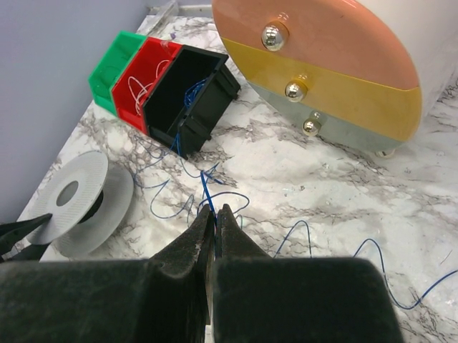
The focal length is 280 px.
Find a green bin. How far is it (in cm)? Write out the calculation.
Location: (126, 44)
Edges: (99, 105), (127, 32)
Apparent span = √((127 − 99)² + (105 − 32)²) = 78 px
Real span ≈ 18.1 cm
Distance from the camera = focal length × real span / apparent span = 280 × 18.1 / 78 = 65.0 cm
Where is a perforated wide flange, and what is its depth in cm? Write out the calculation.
Location: (72, 191)
Edges: (31, 242), (102, 154)
Apparent span = √((102 − 31)² + (242 − 154)²) = 113 px
Real span ≈ 19.2 cm
Distance from the camera = focal length × real span / apparent span = 280 × 19.2 / 113 = 47.6 cm
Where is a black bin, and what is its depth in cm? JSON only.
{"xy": [169, 119], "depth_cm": 55.6}
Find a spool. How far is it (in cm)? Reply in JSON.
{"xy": [88, 194], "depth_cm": 48.1}
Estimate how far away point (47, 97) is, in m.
0.728
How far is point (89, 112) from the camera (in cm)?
74.8
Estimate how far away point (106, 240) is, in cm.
54.0
